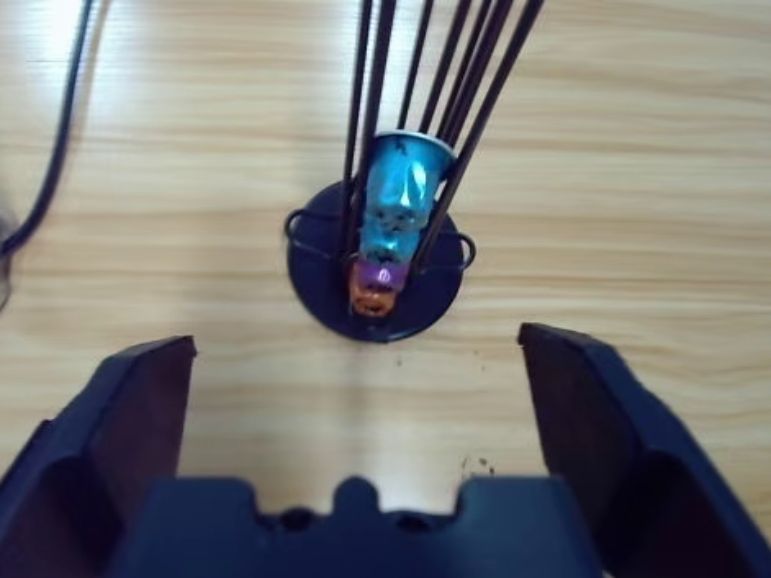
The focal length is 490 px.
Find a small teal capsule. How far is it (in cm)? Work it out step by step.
Location: (411, 161)
Opposite edges: (368, 174), (437, 188)
Apparent size = sqrt((437 - 368)^2 + (188 - 174)^2) = 70 px
Actual size ≈ 2.6 cm
Depth = focal length * actual size / apparent size = 490 * 2.6 / 70 = 18.2 cm
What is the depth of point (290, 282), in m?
0.298
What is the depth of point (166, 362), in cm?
10.8
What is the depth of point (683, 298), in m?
0.323
